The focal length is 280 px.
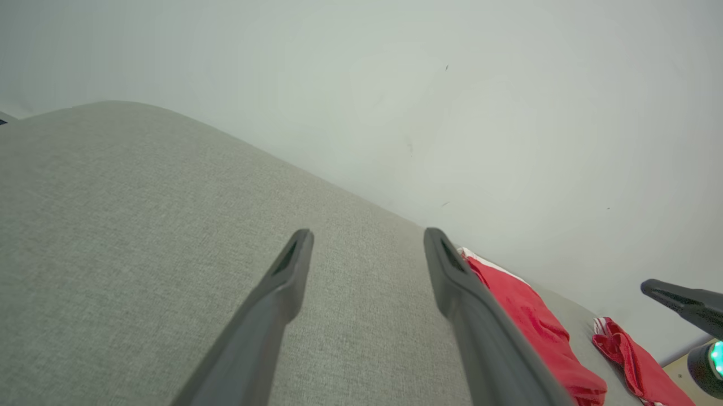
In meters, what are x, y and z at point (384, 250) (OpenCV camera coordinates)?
(0.024, 0.064, 0.314)

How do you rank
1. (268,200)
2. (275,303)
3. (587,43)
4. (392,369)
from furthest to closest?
(587,43) → (268,200) → (392,369) → (275,303)

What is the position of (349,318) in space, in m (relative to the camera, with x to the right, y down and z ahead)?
(-0.011, 0.100, 0.220)

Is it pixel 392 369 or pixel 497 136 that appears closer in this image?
pixel 392 369

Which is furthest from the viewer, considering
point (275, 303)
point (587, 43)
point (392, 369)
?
point (587, 43)

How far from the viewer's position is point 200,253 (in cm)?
20.8

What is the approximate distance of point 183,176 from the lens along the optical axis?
269 millimetres

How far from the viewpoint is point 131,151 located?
10.54 inches

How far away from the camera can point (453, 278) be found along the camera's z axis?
75 millimetres

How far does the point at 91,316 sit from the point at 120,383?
0.140 feet

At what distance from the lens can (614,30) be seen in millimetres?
450

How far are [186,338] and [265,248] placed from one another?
9.0 centimetres

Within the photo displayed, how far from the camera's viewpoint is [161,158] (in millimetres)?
279

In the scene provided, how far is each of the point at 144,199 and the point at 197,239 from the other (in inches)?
2.34

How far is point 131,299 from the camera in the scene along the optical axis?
0.163m

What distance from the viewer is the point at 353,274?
26.0cm

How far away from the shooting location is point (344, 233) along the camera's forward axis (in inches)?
12.08

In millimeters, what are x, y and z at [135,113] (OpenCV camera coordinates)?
(-279, -99, 331)

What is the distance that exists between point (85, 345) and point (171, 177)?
0.532 ft

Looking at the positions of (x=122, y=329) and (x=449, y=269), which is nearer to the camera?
(x=449, y=269)

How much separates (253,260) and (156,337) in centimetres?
8.1

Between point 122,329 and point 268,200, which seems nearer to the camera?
point 122,329

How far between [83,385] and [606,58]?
2.431ft
